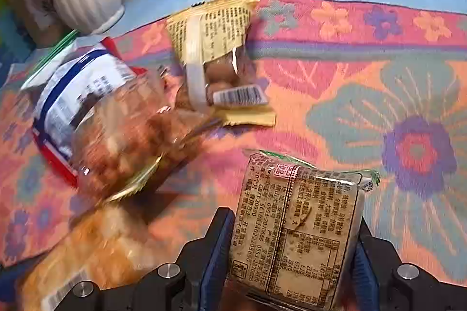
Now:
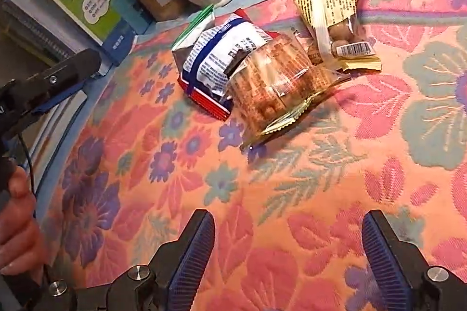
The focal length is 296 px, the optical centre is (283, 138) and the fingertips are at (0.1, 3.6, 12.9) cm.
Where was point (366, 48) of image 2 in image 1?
[255, 94]
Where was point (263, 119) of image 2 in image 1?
[101, 185]
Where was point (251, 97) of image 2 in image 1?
[87, 154]
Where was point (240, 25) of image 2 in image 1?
[99, 59]
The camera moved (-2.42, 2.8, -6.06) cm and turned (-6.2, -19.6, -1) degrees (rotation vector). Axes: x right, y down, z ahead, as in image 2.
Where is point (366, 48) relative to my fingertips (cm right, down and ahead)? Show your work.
In image 1: (255, 94)
Lens distortion: too large to triangulate
Estimated depth ~ 21.3 cm
Right of the camera ~ 6.3 cm
Down from the camera ~ -6.9 cm
Offset = (right, down, depth) - fingertips = (6.3, -6.9, 21.3) - (0.1, 3.6, 12.9) = (6.2, -10.5, 8.4) cm
Is that point where the fingertips would close? no
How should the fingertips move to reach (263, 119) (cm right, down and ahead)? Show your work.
In image 1: (101, 185)
Lens distortion: too large to triangulate
Estimated depth ~ 21.3 cm
Right of the camera = (x - centre x) * depth / focal length = (263 - 283) * 21.3 / 296 = -1.4 cm
Down from the camera = (y - centre y) * depth / focal length = (119 - 138) * 21.3 / 296 = -1.4 cm
Offset = (right, down, depth) - fingertips = (-1.4, -1.4, 21.3) - (0.1, 3.6, 12.9) = (-1.5, -5.0, 8.4) cm
Is that point where the fingertips would close? no
